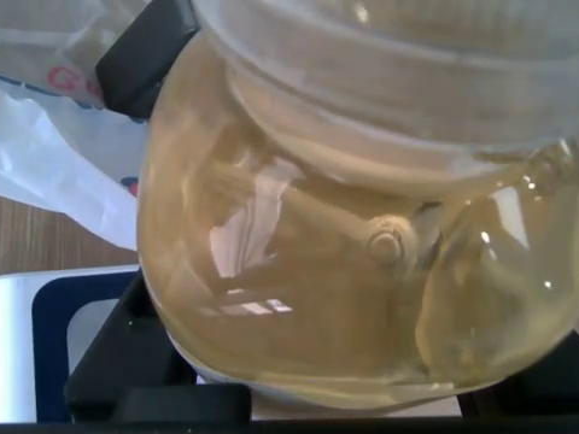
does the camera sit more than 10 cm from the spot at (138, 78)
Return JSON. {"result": true}
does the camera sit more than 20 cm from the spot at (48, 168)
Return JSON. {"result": false}
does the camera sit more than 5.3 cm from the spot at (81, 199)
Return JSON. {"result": true}
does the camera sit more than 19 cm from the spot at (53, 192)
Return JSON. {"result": false}
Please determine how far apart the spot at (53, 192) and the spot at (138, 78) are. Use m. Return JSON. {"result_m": 0.135}
